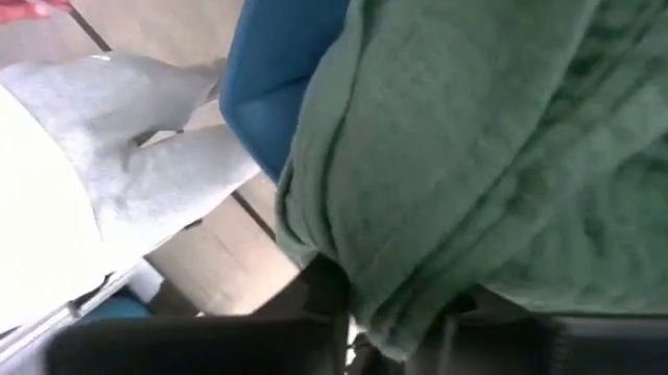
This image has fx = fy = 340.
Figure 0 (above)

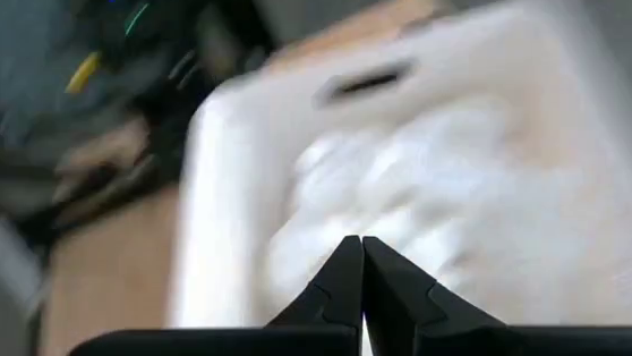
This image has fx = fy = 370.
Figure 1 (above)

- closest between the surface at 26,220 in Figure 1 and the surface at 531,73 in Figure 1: The surface at 531,73 in Figure 1.
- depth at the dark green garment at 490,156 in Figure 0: 3 in.
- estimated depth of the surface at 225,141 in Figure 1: 14 in.
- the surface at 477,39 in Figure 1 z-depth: 11 in.
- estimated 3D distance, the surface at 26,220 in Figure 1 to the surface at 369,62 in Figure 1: 25 in.
